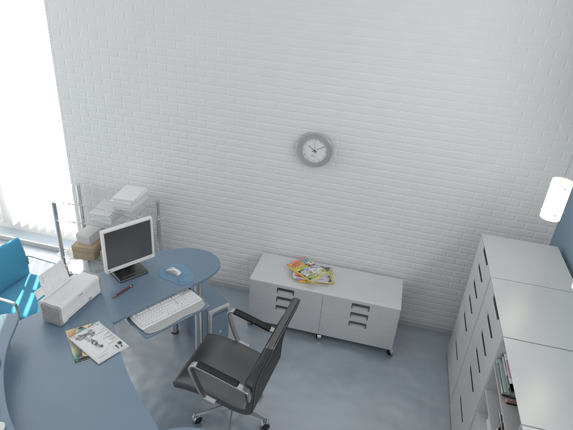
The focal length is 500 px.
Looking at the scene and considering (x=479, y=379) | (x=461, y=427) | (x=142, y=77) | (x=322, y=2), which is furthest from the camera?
(x=142, y=77)

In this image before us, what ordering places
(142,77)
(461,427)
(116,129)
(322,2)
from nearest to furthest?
(461,427), (322,2), (142,77), (116,129)

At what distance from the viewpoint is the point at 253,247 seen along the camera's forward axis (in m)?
4.49

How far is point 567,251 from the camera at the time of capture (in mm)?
3443

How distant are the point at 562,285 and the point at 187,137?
2.97 metres

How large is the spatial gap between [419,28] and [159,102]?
82.6 inches

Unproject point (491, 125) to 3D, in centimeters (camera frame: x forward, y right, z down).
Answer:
(352, 145, -63)

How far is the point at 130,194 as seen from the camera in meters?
4.21

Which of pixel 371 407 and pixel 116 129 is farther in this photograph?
pixel 116 129

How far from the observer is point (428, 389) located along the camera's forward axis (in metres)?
3.79

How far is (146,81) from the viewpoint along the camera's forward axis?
401 cm

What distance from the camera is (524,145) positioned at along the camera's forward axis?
3530mm

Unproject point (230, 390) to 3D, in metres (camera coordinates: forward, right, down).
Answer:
(3.12, -0.35, 1.10)

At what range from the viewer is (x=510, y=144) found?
11.7ft

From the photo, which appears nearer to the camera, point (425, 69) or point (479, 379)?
point (479, 379)

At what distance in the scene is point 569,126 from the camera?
3404mm

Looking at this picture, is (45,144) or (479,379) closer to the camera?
(479,379)

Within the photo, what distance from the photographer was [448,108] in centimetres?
354

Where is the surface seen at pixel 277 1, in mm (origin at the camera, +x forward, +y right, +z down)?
(3500, -65, -1502)

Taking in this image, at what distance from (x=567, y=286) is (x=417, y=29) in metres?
1.93

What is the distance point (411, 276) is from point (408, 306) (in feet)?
1.03

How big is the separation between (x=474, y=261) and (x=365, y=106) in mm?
1415

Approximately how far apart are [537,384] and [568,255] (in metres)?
1.40
